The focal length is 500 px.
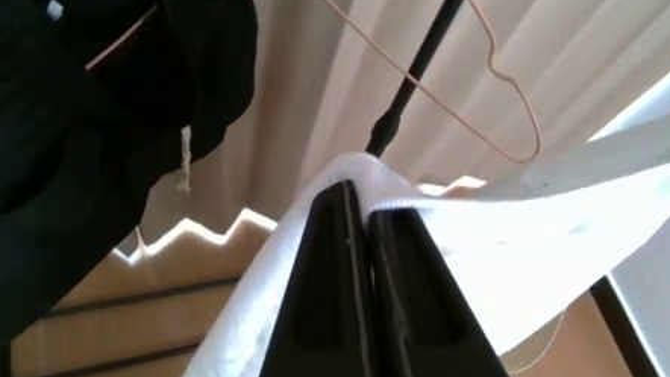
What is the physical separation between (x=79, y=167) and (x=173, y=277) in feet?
3.16

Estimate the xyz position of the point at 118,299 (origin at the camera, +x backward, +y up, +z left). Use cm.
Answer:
(-130.1, -29.8, 57.8)

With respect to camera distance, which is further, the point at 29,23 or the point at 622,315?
the point at 622,315

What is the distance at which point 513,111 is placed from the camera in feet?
4.34

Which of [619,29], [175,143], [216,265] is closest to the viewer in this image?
[175,143]

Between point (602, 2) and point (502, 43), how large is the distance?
20.3cm

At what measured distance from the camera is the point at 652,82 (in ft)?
4.48

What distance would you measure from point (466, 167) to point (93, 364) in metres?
1.19

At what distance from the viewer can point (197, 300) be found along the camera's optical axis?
53.53 inches

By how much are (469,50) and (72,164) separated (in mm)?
844

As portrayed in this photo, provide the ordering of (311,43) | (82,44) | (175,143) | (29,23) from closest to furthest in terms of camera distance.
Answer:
(29,23) → (82,44) → (175,143) → (311,43)

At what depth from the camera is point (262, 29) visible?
2.951 ft

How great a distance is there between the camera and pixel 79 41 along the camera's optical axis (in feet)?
1.54

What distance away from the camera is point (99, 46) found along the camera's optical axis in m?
0.49

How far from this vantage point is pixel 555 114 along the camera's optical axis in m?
1.40

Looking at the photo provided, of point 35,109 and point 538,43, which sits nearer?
point 35,109

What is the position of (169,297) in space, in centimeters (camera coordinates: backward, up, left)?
(-134.4, -30.3, 45.7)

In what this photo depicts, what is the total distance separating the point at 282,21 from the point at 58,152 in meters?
0.53

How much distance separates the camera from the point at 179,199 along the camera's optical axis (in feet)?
4.16

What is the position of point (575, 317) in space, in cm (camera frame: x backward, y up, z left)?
(-161.0, -42.3, -78.7)

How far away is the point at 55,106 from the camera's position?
0.43 meters

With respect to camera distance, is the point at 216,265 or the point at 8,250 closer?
the point at 8,250

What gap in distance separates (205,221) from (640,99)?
127.3 cm
